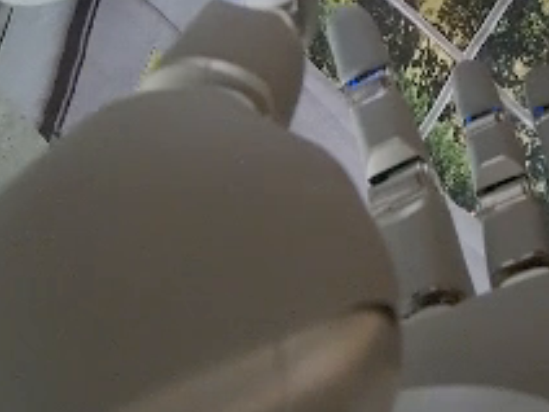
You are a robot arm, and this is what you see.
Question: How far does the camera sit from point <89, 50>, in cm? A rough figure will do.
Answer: Around 99 cm

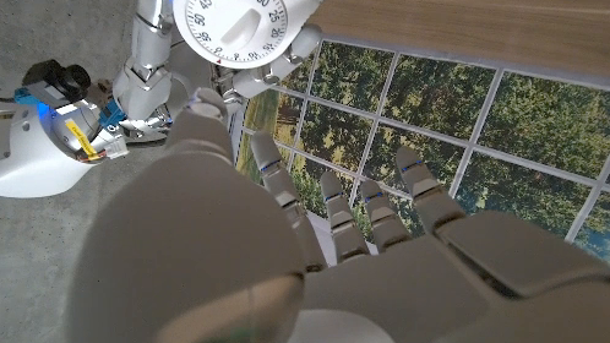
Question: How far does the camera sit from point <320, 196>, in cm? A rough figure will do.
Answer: Around 70 cm

